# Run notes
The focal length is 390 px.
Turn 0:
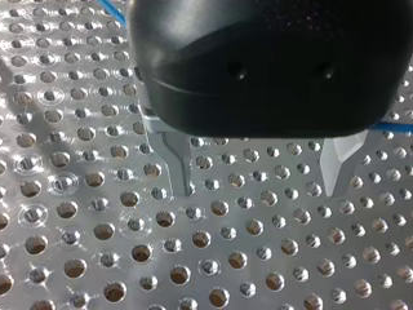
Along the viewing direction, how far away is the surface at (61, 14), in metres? About 0.261 m.
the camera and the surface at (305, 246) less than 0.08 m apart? no
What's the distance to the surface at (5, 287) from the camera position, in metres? 0.165 m from the camera.
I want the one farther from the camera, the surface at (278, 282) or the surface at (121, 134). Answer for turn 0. The more distant is the surface at (121, 134).
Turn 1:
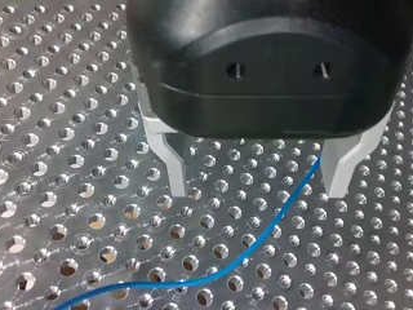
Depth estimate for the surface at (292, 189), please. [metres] Looks like 0.269 m.
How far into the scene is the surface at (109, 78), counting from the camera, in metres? 0.279 m from the camera.
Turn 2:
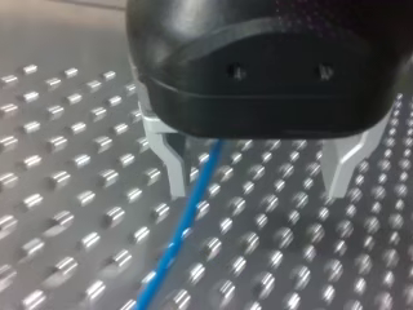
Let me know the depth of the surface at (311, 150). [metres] Maybe 0.239 m.
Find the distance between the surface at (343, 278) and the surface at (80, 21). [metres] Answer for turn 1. 0.257 m or so.
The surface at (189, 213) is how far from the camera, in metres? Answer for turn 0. The camera is 0.199 m from the surface at (189, 213).
